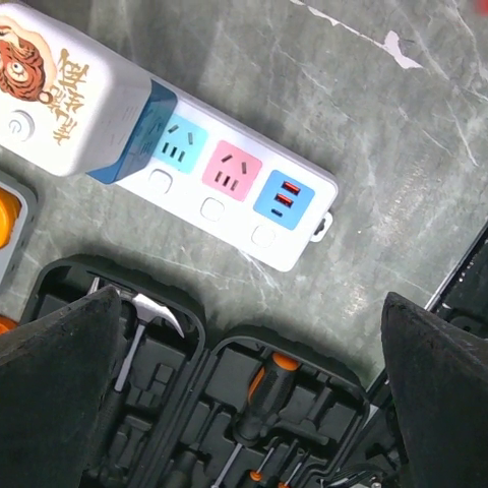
(1) which way should the gripper go, right or left, to give the tool case at (x=163, y=424) more room?
Solution: Right
(2) In camera-relative terms, what left/right, up/down and forward/back movement carries the tool case at (x=163, y=424) to the position of the white power strip at (x=207, y=170)?
Solution: Right: 2.0 in, up: 8.3 in, back: 3.2 in
